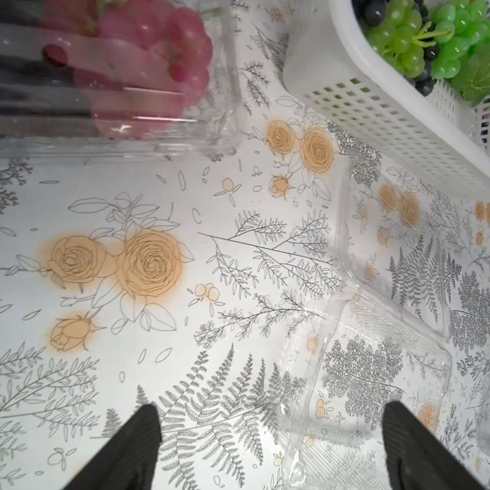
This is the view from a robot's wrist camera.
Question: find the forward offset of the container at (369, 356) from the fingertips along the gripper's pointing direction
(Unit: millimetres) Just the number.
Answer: 166

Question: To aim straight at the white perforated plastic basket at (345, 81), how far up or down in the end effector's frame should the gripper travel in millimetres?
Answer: up by 87

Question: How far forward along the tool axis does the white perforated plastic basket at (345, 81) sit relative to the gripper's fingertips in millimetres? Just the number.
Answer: 161

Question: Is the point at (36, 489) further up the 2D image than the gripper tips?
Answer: no

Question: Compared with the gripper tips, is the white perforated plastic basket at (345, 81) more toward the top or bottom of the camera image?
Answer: top

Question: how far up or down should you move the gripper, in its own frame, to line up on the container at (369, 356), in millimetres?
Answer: down by 149

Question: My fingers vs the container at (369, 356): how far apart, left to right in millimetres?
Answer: right by 104

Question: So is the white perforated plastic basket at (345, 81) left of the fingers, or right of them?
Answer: right

